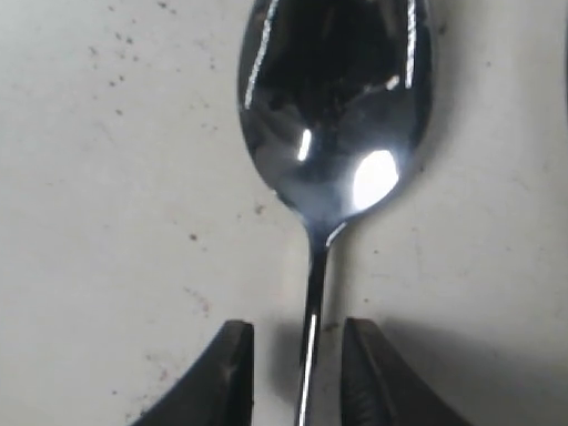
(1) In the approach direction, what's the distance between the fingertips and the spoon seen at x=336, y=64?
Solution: 6 millimetres
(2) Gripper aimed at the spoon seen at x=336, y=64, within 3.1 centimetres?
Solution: no
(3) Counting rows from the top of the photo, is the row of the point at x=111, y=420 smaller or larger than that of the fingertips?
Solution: larger
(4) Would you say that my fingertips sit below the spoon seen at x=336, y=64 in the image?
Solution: yes
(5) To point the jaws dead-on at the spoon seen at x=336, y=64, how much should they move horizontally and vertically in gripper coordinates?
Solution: right 7 millimetres; up 62 millimetres
